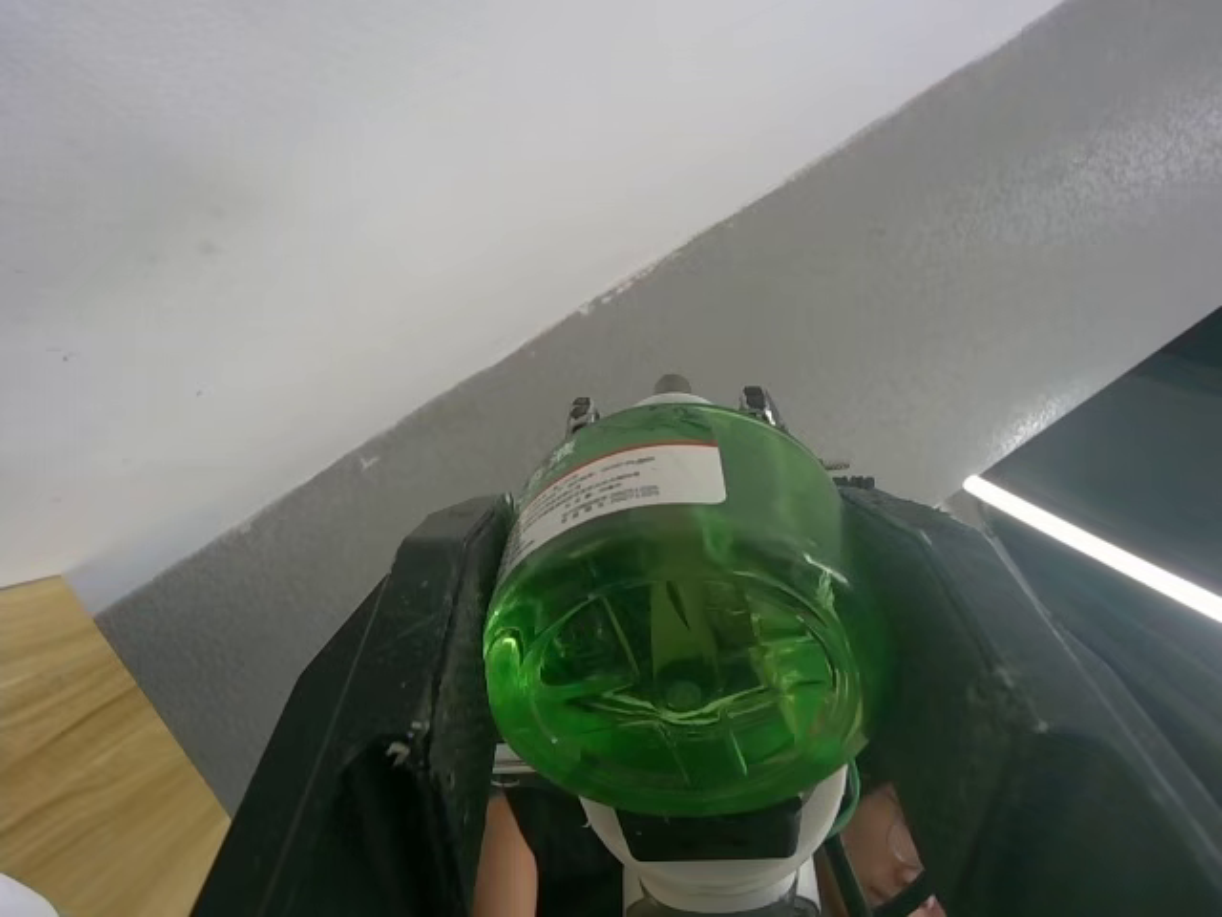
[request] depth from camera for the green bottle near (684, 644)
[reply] 2.9 inches, roughly.
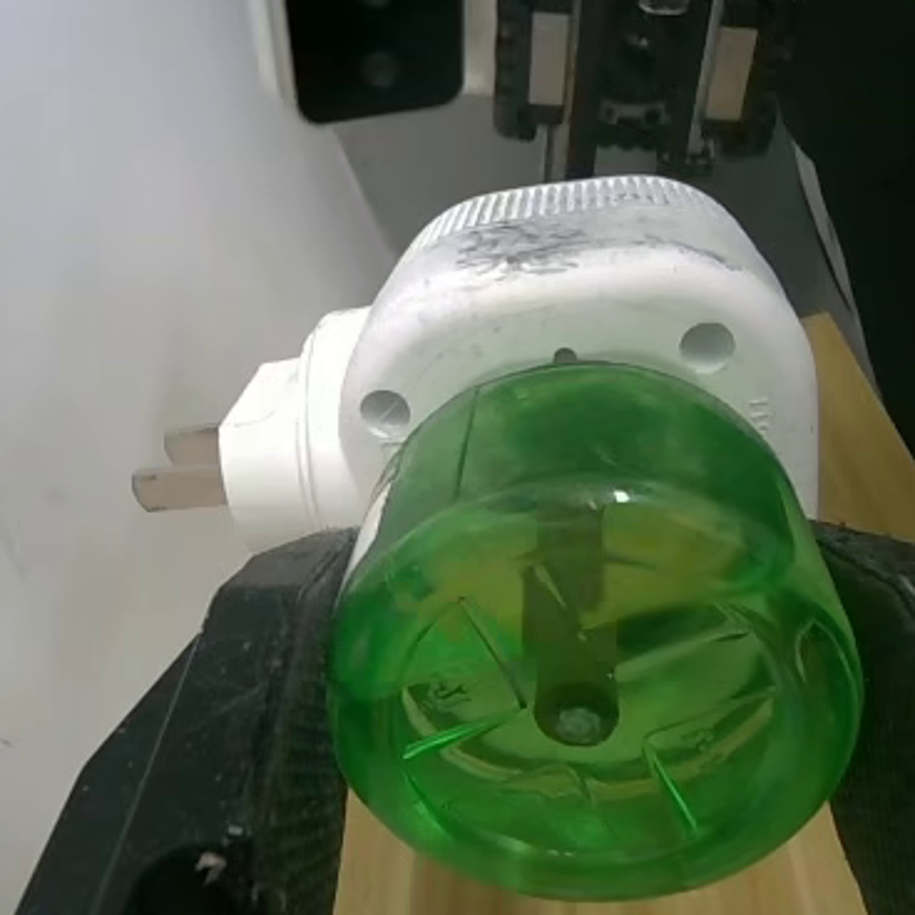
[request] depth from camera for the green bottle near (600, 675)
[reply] 3.0 inches, roughly.
